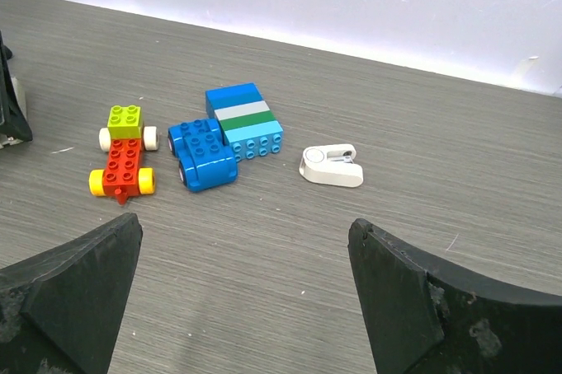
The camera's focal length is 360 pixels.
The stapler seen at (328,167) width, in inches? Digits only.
1.7
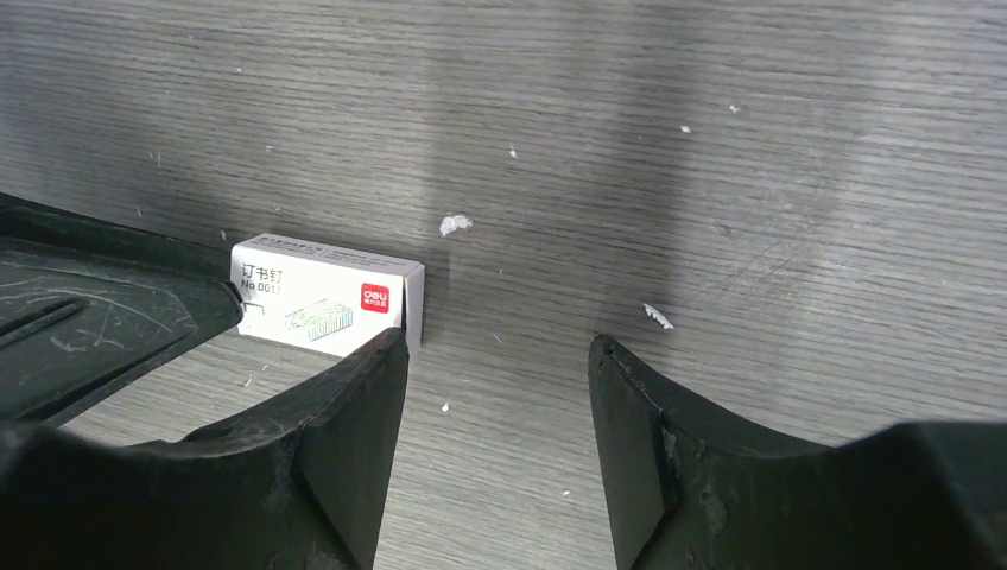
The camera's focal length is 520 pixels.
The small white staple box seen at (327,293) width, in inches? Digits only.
1.3
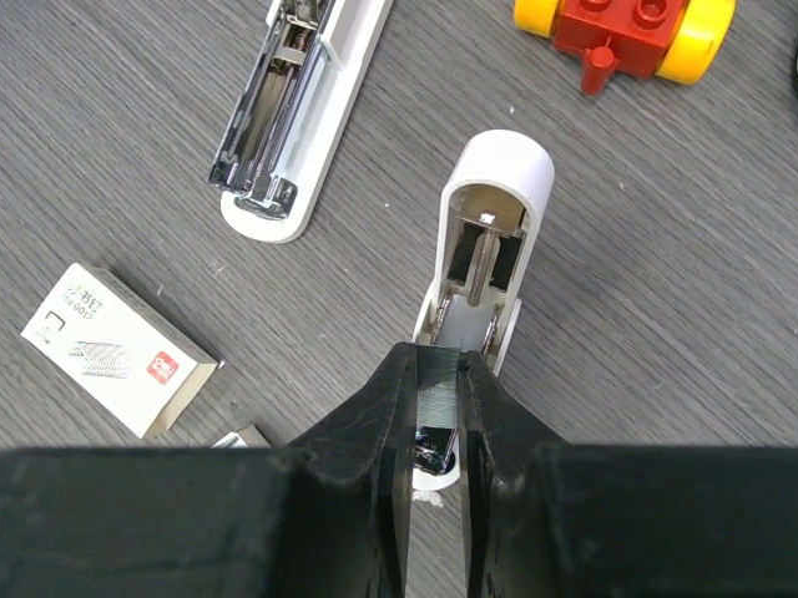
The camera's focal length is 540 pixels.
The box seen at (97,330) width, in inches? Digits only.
1.3
